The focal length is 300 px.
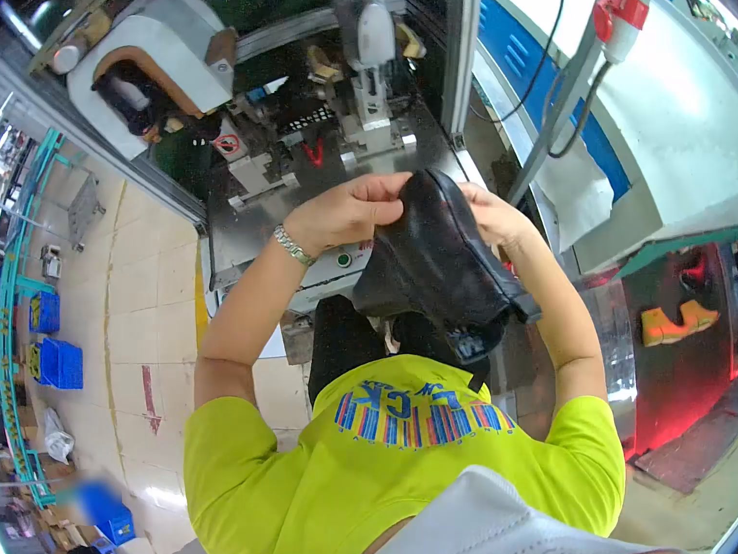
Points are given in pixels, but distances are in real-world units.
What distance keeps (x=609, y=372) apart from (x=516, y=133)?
0.781 meters

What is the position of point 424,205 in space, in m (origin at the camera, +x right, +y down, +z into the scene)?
(0.046, -0.059, 0.237)

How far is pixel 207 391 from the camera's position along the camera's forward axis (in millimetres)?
294

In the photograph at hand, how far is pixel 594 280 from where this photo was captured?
0.651m

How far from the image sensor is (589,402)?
0.257 metres

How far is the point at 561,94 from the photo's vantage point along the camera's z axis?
19.42 inches

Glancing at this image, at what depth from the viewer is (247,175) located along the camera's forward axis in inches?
23.60

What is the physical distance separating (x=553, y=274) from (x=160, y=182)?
0.768 m

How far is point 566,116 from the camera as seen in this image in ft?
1.534

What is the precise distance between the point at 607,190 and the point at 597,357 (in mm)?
381

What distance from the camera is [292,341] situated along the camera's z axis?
134.8 centimetres

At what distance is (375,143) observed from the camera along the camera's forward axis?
0.616 metres

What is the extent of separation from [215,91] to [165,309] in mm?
1849

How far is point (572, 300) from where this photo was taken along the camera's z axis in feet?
1.039

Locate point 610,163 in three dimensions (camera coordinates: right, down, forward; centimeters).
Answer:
(51.4, -24.1, 44.2)

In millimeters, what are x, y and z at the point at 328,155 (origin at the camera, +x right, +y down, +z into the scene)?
(-97, -292, 671)

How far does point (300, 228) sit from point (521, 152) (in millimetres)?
797
